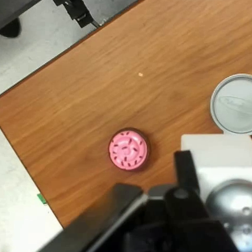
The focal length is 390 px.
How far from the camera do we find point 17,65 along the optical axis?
1.235 meters

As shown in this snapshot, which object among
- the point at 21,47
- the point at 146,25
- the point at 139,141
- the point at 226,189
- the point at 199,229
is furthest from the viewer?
the point at 21,47

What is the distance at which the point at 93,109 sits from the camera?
1.586ft

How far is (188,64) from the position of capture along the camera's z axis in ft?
1.518

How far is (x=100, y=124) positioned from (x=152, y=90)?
0.077 meters

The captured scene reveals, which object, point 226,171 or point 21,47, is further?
point 21,47

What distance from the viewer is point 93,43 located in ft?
1.567

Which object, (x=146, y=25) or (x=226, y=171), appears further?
(x=146, y=25)

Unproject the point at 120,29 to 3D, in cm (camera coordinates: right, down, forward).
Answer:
(-0.6, -11.7, 47.3)

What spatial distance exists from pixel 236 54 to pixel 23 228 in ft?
3.341

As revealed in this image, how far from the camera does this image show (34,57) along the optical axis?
4.017 feet

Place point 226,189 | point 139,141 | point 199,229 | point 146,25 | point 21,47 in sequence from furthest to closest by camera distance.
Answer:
point 21,47
point 146,25
point 139,141
point 226,189
point 199,229

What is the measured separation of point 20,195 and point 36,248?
0.175 metres

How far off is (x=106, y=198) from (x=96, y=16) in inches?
43.41

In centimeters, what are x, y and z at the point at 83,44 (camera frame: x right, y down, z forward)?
(-5.0, -9.9, 47.9)

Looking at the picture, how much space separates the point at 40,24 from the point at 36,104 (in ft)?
2.593

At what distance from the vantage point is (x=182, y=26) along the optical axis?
18.16 inches

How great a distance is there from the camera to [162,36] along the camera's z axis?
1.529ft

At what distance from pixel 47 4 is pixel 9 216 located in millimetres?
674

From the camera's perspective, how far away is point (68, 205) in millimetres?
494

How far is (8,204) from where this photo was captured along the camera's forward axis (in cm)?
126.6

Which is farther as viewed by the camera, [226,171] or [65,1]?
[65,1]

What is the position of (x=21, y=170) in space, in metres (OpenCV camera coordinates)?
(-0.327, 0.142, 1.250)
